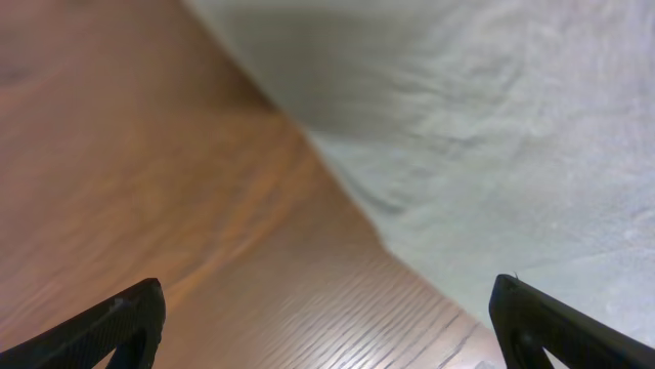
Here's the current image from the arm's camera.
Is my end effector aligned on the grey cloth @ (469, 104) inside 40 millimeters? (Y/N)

N

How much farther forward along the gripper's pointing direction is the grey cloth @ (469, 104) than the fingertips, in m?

0.149 meters ahead.

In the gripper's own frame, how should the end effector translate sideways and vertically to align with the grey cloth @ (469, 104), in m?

It's 0.094 meters right and 0.028 meters up.

